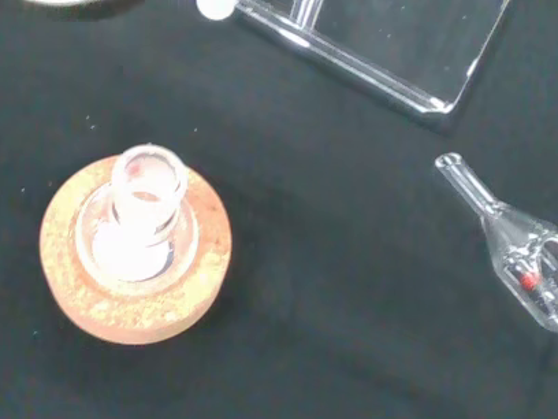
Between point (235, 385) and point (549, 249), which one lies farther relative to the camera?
point (549, 249)

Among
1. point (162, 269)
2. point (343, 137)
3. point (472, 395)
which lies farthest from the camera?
point (343, 137)

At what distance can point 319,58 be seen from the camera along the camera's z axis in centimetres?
43.5

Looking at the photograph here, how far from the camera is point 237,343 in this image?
14.77 inches

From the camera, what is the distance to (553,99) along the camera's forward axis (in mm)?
451

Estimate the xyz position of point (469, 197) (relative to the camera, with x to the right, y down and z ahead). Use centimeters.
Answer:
(9.6, -0.6, 41.7)

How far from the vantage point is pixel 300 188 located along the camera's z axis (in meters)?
0.41

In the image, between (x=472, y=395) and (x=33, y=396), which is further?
(x=472, y=395)

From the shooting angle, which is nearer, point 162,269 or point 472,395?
point 162,269

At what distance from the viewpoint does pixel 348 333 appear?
0.39 meters

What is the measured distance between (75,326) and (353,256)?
13.1 centimetres

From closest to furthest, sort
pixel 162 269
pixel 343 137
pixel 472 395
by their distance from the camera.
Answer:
pixel 162 269, pixel 472 395, pixel 343 137

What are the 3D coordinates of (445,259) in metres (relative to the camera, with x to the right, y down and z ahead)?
(0.081, 0.025, 0.407)

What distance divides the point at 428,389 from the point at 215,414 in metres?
0.10

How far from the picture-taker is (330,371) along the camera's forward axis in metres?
0.38

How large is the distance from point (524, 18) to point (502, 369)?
0.20 meters

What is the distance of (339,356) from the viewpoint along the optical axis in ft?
1.25

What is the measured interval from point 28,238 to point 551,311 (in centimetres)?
24.7

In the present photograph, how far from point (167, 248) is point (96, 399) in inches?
2.85

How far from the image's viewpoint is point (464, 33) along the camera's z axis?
456 millimetres

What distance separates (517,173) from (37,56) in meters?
0.25

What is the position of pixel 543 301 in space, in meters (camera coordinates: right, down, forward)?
(0.128, 0.045, 0.401)

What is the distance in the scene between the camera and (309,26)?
1.445ft
